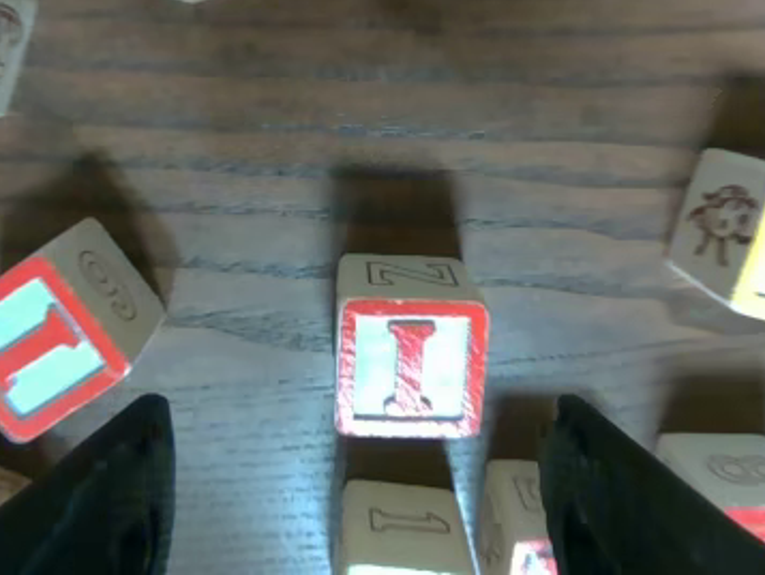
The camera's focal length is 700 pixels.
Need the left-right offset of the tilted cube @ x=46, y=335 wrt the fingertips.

5.9 cm left

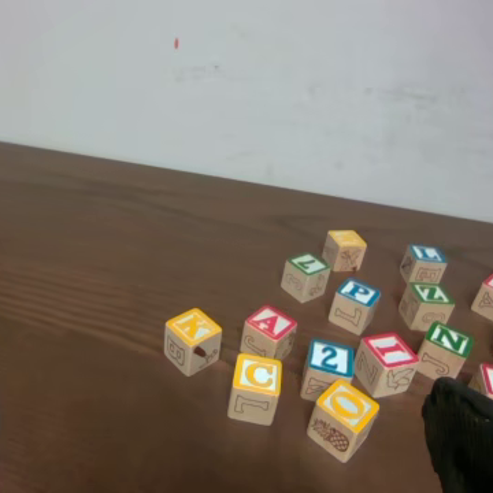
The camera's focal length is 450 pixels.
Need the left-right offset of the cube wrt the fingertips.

4.7 cm right

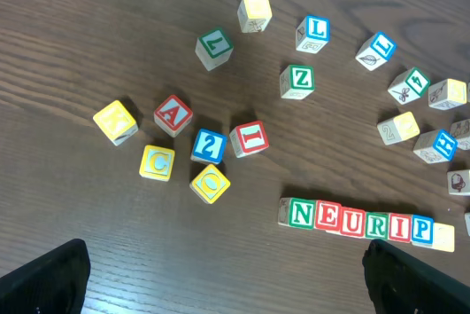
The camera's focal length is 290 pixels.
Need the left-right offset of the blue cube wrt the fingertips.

1.5 cm left

